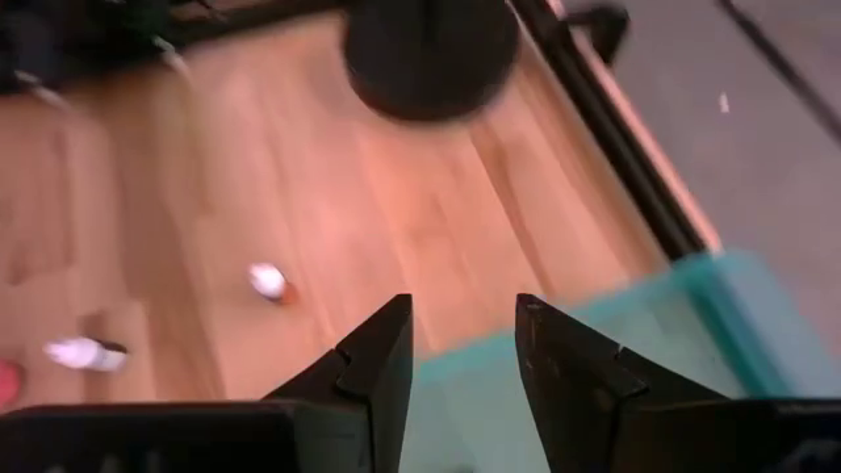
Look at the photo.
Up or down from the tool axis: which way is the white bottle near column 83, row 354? down
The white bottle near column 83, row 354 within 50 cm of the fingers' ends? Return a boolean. True
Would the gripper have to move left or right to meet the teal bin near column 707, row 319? right
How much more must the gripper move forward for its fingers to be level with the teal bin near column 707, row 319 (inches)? 6.1
